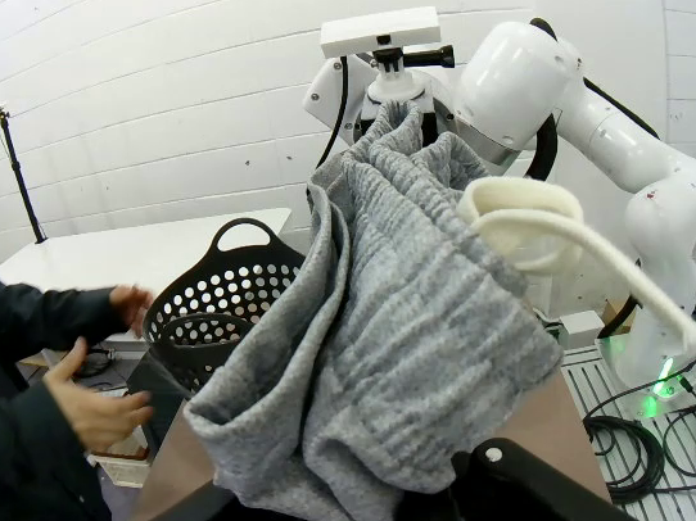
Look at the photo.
the surface at (694,440) distance from viewpoint (m) ... 0.6
real distance the surface at (221,44) to the surface at (694,440) (m) ... 1.8
the surface at (522,474) camera distance (m) ... 0.1
estimated depth of the surface at (221,44) (m) ... 1.6
line length the surface at (188,189) to the surface at (522,474) (m) ... 1.8
the surface at (640,28) or the surface at (566,404) farther away ... surface at (640,28)
range the surface at (566,404) to the surface at (640,28) (m) ... 1.6
depth reading for the surface at (149,45) (m) ... 1.5
